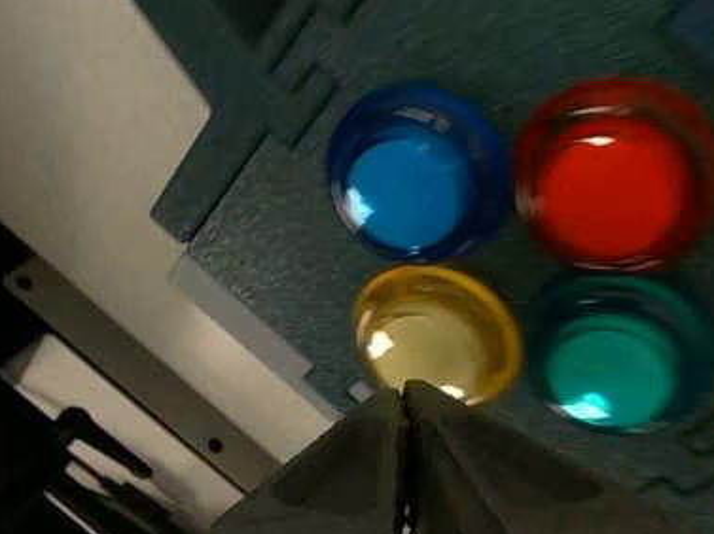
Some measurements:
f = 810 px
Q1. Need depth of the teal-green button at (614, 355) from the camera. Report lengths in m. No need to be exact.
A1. Approx. 0.14 m

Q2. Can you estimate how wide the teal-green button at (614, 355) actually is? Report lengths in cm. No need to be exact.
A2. Approx. 2 cm

